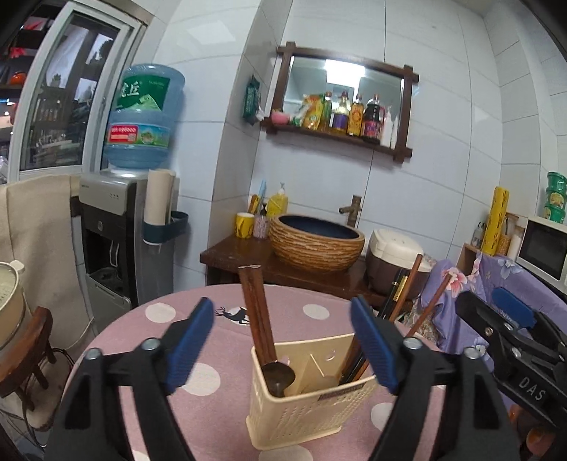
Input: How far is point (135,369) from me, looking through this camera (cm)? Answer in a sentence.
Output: The z-distance from the camera to point (135,369) is 5.1 centimeters.
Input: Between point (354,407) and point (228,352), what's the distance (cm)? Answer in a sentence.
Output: The estimated distance from point (228,352) to point (354,407) is 24.5 centimeters.
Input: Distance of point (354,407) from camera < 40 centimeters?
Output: Yes
